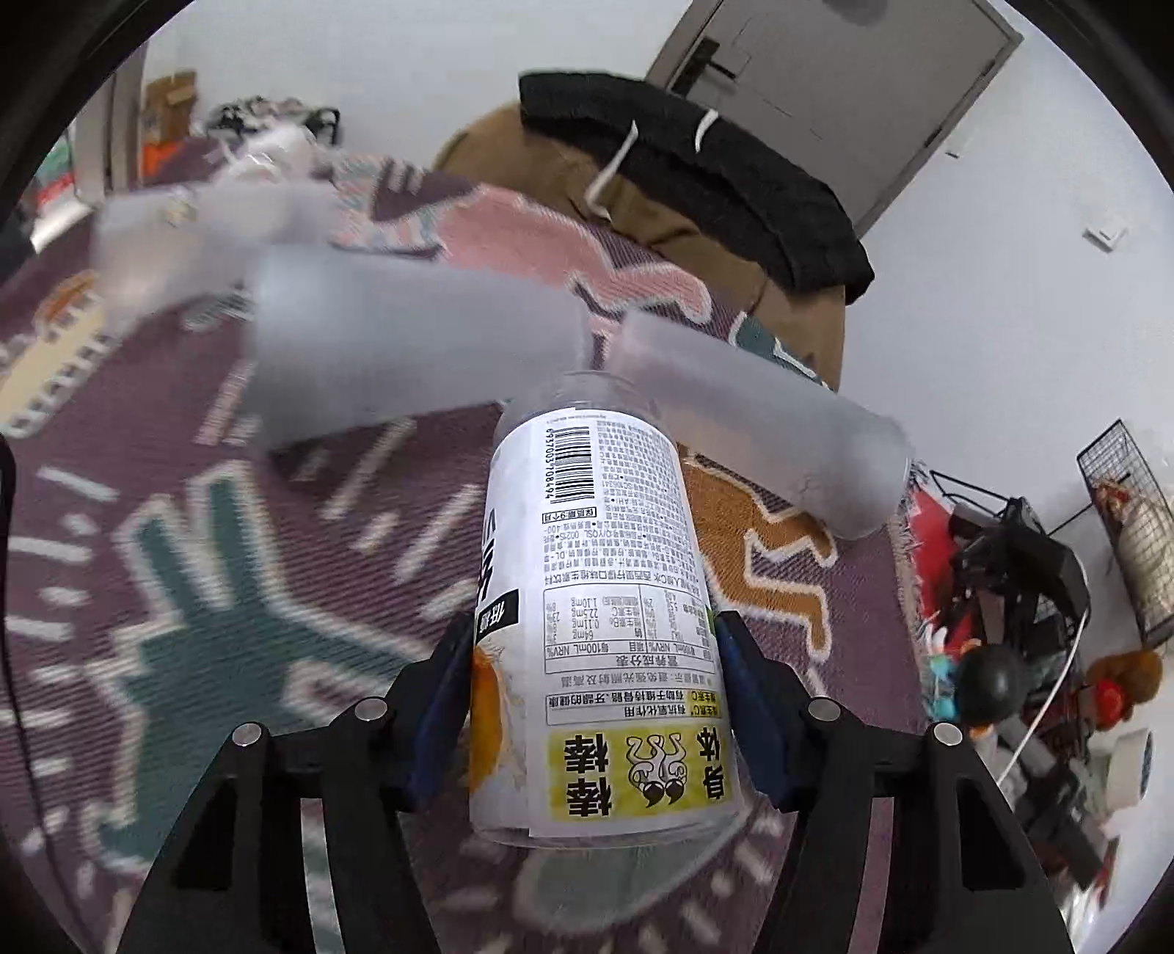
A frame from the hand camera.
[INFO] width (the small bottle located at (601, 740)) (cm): 5.3
